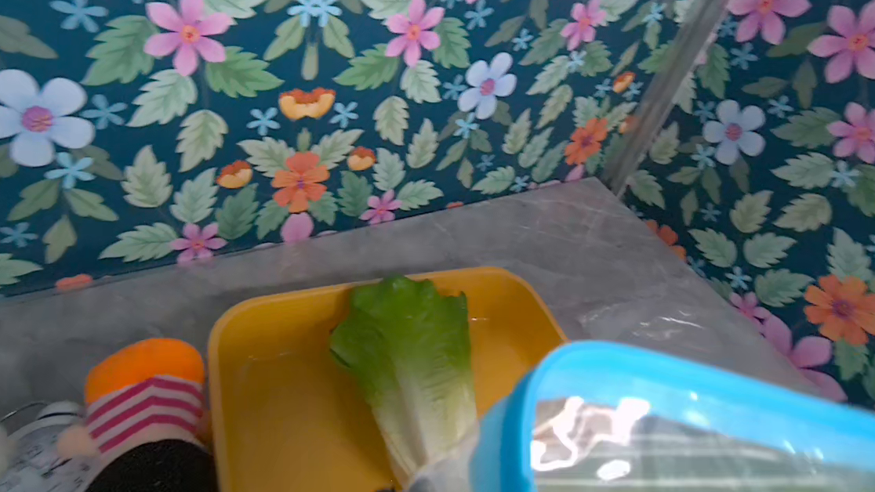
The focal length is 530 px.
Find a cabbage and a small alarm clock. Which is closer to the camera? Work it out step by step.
Cabbage: pixel (399, 342), depth ~ 48.1 cm
Small alarm clock: pixel (38, 490), depth ~ 38.2 cm
Depths: 38.2 < 48.1
Closer to the camera: small alarm clock
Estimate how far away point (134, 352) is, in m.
0.41
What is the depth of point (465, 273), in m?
0.60
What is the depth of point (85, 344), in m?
0.51
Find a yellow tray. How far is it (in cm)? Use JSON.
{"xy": [300, 454], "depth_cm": 47.9}
